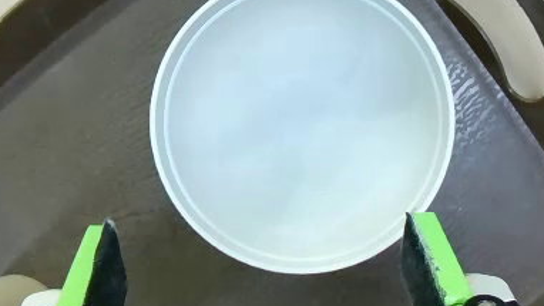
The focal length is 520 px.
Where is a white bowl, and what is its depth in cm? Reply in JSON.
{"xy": [304, 103], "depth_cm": 23.1}
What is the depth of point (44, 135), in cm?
25.0
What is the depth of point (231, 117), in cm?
21.9
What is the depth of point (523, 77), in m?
0.24
